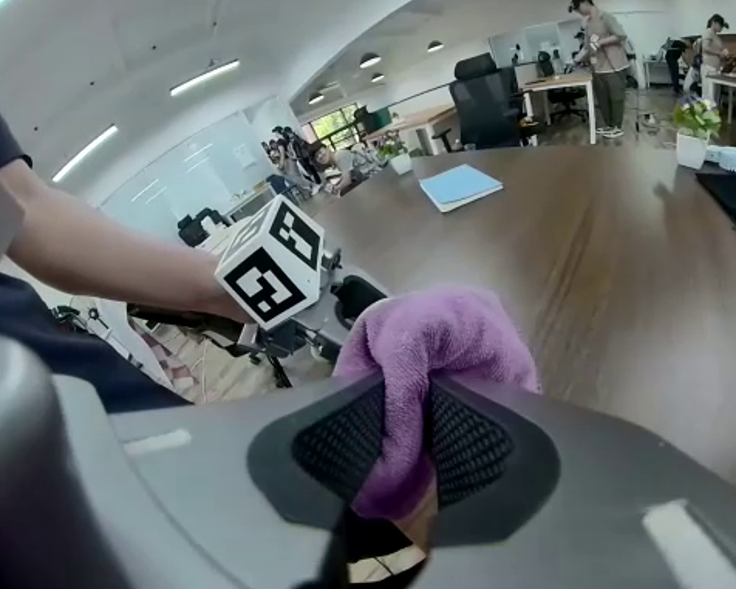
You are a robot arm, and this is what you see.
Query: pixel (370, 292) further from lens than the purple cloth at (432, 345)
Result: Yep.
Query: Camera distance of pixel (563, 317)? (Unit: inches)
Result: About 7.7 in from the camera.
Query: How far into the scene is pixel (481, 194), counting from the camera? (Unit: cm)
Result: Roughly 42.2 cm.
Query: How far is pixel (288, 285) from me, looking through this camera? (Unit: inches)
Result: 7.1 in, roughly.
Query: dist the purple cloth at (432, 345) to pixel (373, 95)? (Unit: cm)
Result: I'd say 610.5 cm.
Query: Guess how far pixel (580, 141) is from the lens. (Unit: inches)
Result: Depth: 62.5 in.
